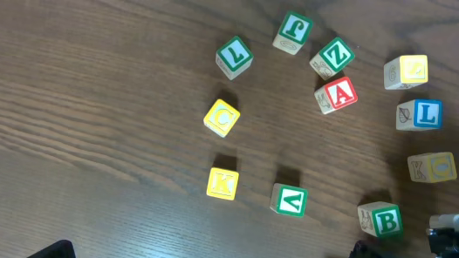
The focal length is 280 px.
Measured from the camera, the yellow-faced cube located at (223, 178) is 0.302 m away.
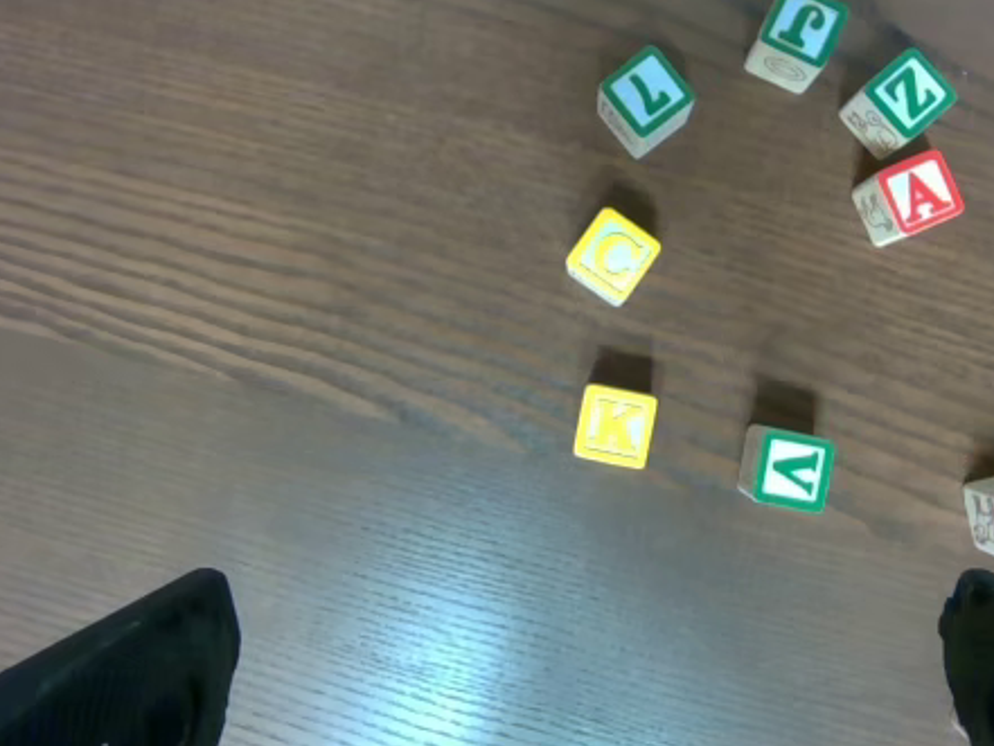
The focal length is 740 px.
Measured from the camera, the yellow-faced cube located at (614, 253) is 0.304 m away.
